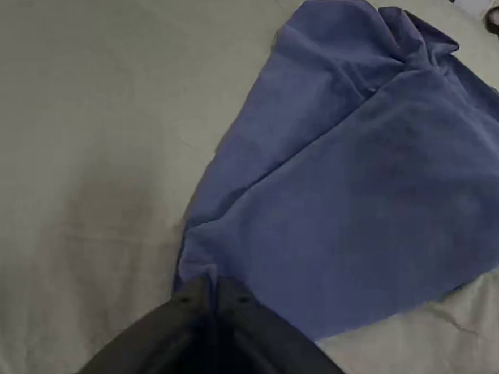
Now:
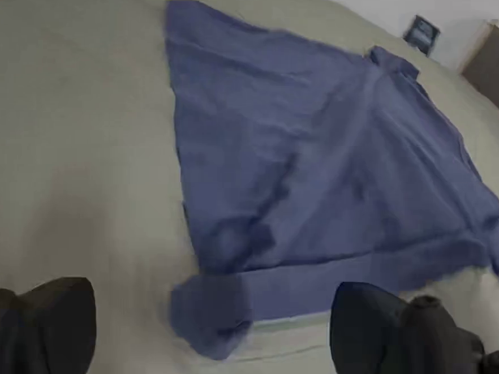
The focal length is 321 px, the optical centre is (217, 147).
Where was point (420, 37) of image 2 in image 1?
out of view
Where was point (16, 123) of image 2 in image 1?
out of view
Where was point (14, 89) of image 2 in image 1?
out of view
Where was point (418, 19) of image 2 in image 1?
out of view
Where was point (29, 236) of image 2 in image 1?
out of view
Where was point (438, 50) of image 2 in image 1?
out of view
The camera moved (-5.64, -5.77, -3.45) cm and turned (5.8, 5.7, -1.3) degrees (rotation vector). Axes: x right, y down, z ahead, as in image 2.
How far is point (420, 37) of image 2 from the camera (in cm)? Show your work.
Match in image 1: out of view, so can't triangulate
Depth by eye ≈ 118.8 cm
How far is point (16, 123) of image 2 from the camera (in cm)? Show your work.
Match in image 1: out of view, so can't triangulate
Depth by eye ≈ 23.3 cm
